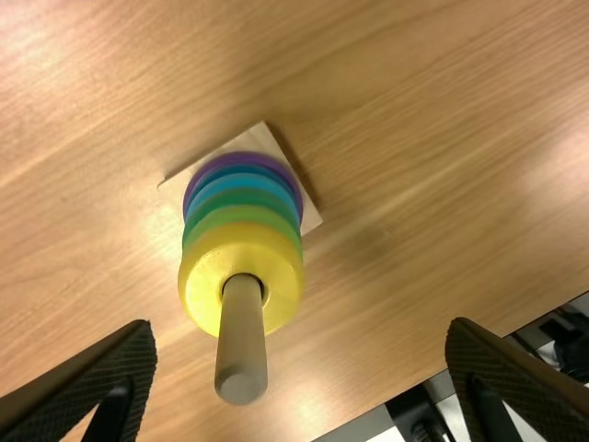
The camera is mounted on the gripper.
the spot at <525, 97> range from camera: 27.5 cm
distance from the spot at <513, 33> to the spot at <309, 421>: 37.2 cm
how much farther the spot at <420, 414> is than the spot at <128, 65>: 12.5 cm
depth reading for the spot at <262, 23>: 23.2 cm
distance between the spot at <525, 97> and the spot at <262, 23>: 20.6 cm
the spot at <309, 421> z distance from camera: 34.8 cm
